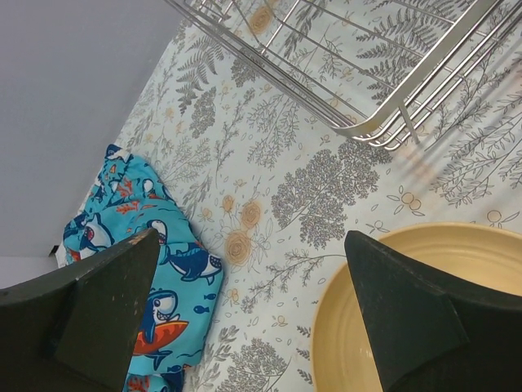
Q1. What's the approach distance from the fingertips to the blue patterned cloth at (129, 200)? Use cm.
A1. I'd say 22.6 cm.

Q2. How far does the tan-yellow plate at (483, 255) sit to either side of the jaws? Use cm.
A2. It's 15.5 cm to the right.

